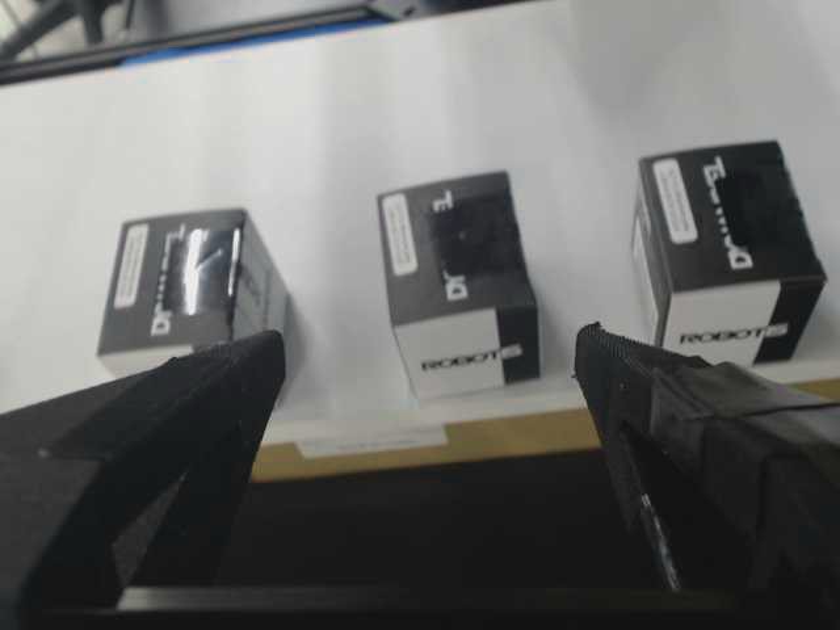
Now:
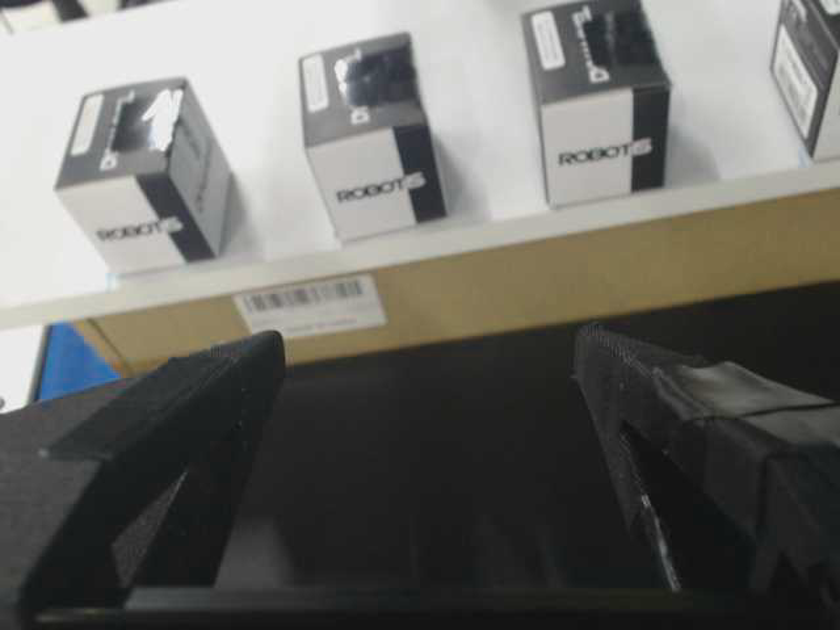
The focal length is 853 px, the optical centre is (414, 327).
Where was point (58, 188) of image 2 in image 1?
[101, 353]
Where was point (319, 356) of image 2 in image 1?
[370, 467]
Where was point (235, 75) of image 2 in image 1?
[286, 161]
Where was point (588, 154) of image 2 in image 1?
[715, 335]
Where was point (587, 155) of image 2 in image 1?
[713, 336]
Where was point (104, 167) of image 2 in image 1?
[155, 331]
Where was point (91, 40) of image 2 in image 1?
[118, 98]
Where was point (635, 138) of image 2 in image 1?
[772, 323]
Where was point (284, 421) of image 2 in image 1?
[332, 542]
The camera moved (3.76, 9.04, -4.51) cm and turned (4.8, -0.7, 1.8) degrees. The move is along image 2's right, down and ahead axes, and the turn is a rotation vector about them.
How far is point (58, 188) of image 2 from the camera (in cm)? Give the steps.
Match in image 1: (101, 353)
Lens distortion: small
Without the rotation = (101, 353) rotated by (-4.8, 0.7, -1.8) degrees = (113, 434)
Parallax in y = 434 − 188 = 246 px
Pixels from centre = 434 − 327 = 107 px
Depth = (focal length × move down − pixels from centre × move ahead) / parallax = (853 × 9.04 − 107 × (-4.51)) / 246 = (7711.12 − (-482.57)) / 246 = 8193.69 / 246 = 33.3 cm
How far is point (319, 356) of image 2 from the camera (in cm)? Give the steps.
Match in image 1: (370, 467)
Lens distortion: small
Without the rotation = (370, 467) rotated by (-4.8, 0.7, -1.8) degrees = (385, 543)
Parallax in y = 543 − 356 = 187 px
Pixels from centre = 543 − 327 = 216 px
Depth = (focal length × move down − pixels from centre × move ahead) / parallax = (853 × 9.04 − 216 × (-4.51)) / 187 = (7711.12 − (-974.16)) / 187 = 8685.28 / 187 = 46.4 cm
